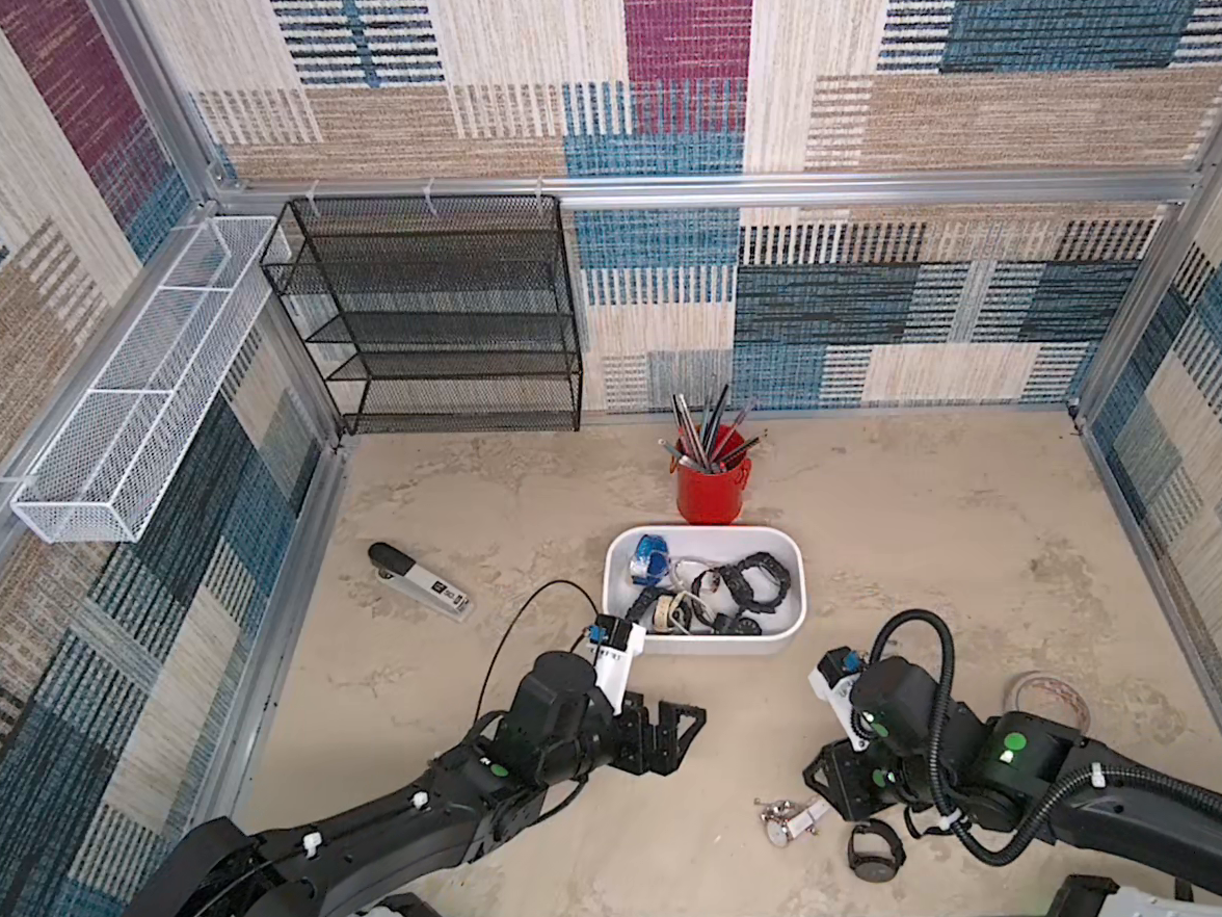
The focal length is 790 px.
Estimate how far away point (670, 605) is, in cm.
95.8
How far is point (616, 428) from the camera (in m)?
1.23
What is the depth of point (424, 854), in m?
0.55
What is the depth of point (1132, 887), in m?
0.65
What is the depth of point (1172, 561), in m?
1.07
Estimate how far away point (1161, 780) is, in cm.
53.1
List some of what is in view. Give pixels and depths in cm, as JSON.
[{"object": "red metal pen bucket", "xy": [712, 462], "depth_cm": 106.8}]
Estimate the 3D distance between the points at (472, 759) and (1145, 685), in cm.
79.0
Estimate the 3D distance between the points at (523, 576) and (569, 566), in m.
0.06
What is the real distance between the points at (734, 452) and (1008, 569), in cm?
40.0
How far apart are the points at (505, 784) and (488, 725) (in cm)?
6.9
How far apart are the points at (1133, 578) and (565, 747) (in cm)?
79.7
